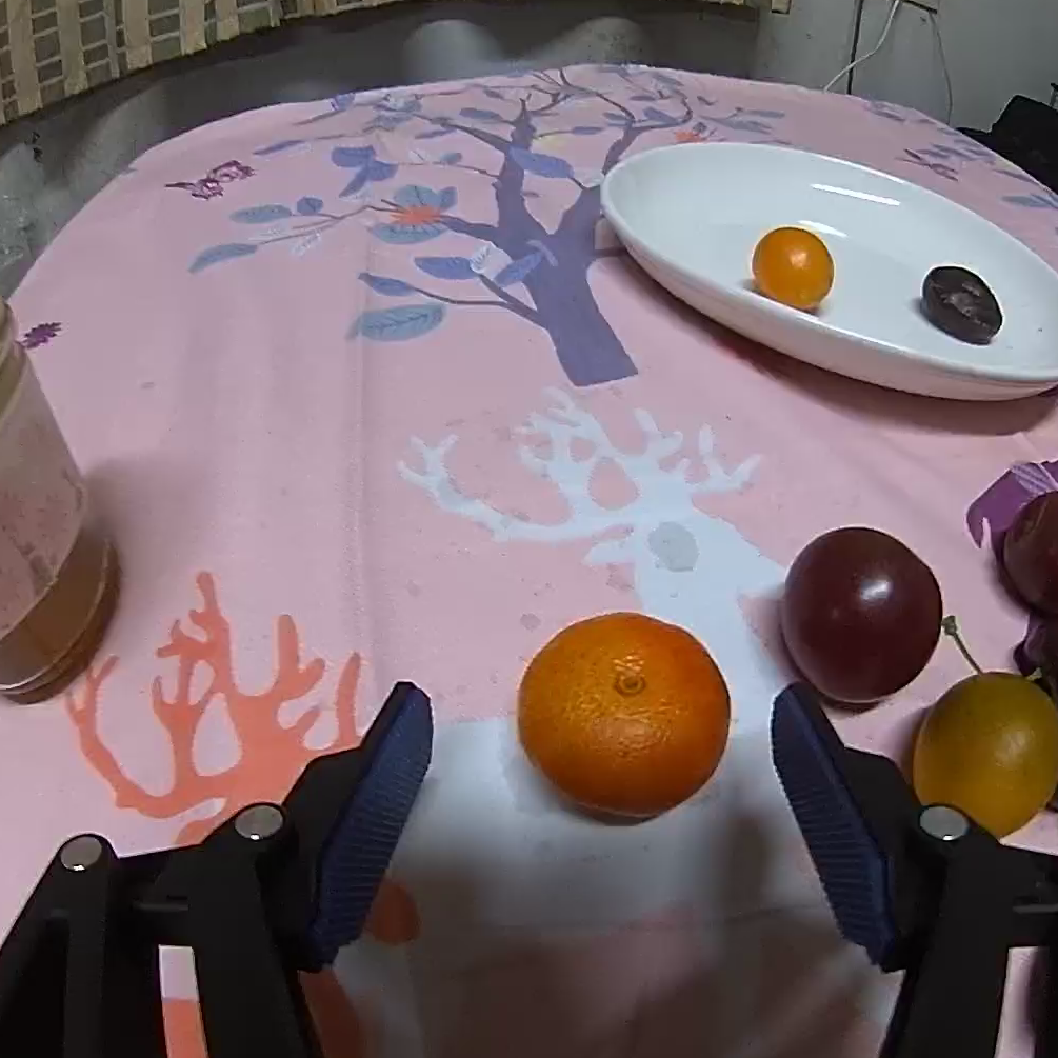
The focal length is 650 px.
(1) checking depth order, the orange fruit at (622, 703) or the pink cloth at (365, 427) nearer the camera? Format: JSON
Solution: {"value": "orange fruit"}
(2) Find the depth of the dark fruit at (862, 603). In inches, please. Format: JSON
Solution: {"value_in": 5.3}
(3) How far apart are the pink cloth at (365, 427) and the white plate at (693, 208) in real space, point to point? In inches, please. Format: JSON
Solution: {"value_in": 8.7}
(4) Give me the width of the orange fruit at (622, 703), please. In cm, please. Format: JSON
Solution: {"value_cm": 4.2}
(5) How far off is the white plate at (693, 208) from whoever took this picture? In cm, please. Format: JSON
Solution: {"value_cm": 31.5}
